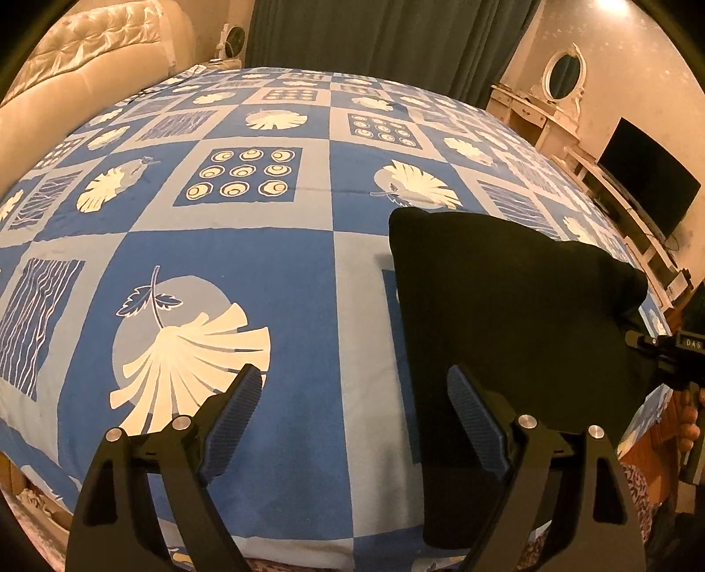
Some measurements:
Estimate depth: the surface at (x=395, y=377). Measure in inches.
7.0
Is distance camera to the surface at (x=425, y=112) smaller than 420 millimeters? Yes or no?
no
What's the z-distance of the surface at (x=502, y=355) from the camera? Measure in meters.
0.137
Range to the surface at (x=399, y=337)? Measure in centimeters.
19.7
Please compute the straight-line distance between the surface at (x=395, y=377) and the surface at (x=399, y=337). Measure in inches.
1.3
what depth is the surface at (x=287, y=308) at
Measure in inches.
7.6
